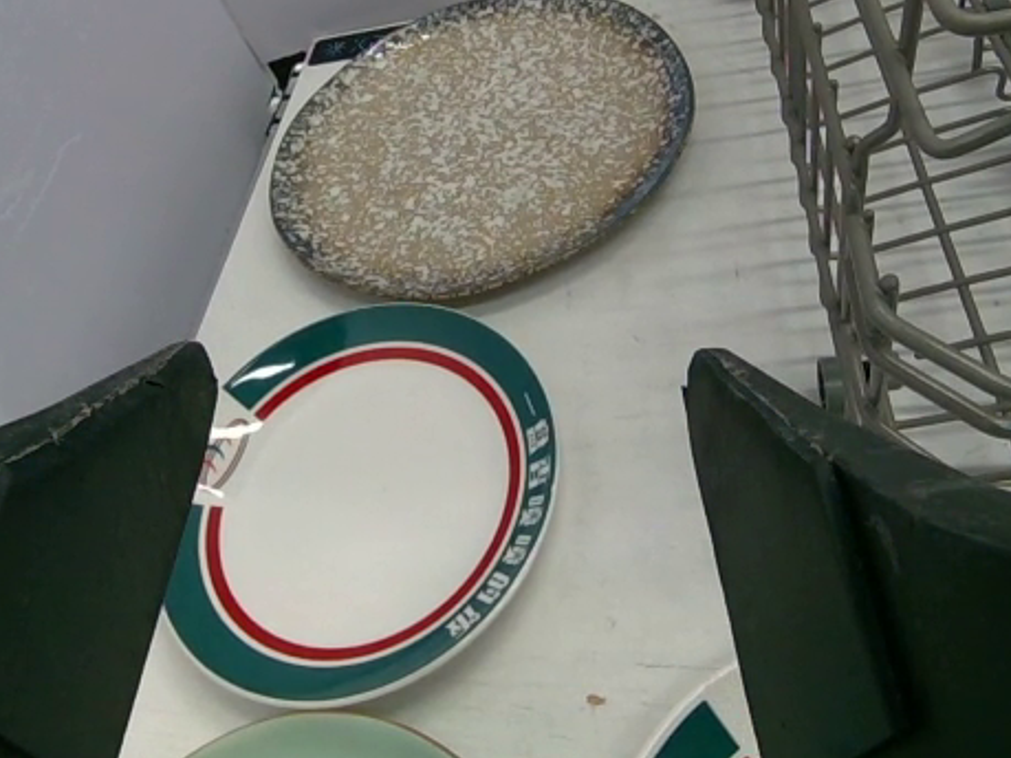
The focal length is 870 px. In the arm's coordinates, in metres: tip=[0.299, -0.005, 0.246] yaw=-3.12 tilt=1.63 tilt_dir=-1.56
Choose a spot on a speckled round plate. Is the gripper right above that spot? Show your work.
Speckled round plate: pixel (505, 126)
Where the gripper would land: (626, 739)
Offset right in the image ≈ -0.037 m
Offset up in the image ≈ 0.354 m
Image right, in the arm's axes = (cos(yaw), sin(yaw)) = (cos(-3.12), sin(-3.12)) = (-1.000, -0.022)
Image up, in the arm's axes = (-sin(yaw), cos(yaw)) = (0.022, -1.000)
Move = offset right × image right + offset up × image up = -0.037 × (-1.000, -0.022) + 0.354 × (0.022, -1.000) = (0.045, -0.353) m
Goal = tip + move = (0.299, -0.005) + (0.045, -0.353) = (0.344, -0.358) m
Length of the move = √(0.045² + (-0.353)²) = 0.356 m
Lined up (within 0.02 m)? 0.356 ≥ 0.02, so no
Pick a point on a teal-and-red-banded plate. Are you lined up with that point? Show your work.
Teal-and-red-banded plate: pixel (373, 525)
Where the gripper would land: (626, 739)
Offset right in the image ≈ -0.105 m
Offset up in the image ≈ 0.094 m
Image right, in the arm's axes = (cos(yaw), sin(yaw)) = (cos(-3.12), sin(-3.12)) = (-1.000, -0.022)
Image up, in the arm's axes = (-sin(yaw), cos(yaw)) = (0.022, -1.000)
Move = offset right × image right + offset up × image up = -0.105 × (-1.000, -0.022) + 0.094 × (0.022, -1.000) = (0.107, -0.092) m
Goal = tip + move = (0.299, -0.005) + (0.107, -0.092) = (0.406, -0.097) m
Length of the move = √(0.107² + (-0.092)²) = 0.141 m
Lined up (within 0.02 m)? 0.141 ≥ 0.02, so no
